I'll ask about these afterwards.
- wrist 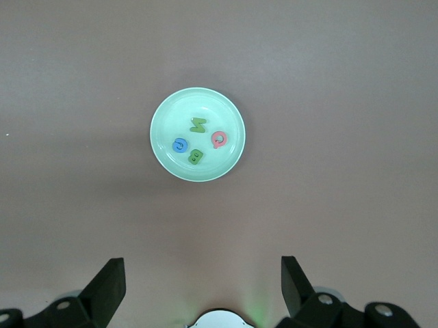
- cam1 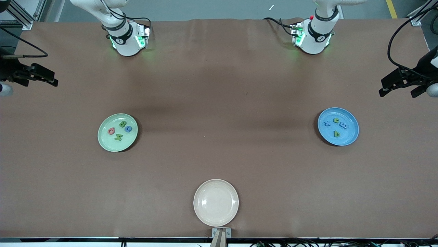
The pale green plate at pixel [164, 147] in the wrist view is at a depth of 57.6 centimeters.
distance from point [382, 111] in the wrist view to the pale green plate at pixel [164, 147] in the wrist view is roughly 47.1 centimeters
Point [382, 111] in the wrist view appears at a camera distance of 55.6 centimeters.
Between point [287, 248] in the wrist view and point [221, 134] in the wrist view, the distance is 32.5 centimeters.
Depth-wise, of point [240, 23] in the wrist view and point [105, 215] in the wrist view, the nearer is point [240, 23] in the wrist view.
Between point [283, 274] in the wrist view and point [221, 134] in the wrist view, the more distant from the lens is point [221, 134] in the wrist view.
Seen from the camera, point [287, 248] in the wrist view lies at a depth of 64.4 centimeters.
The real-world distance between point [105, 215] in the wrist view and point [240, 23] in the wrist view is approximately 51.9 centimeters.
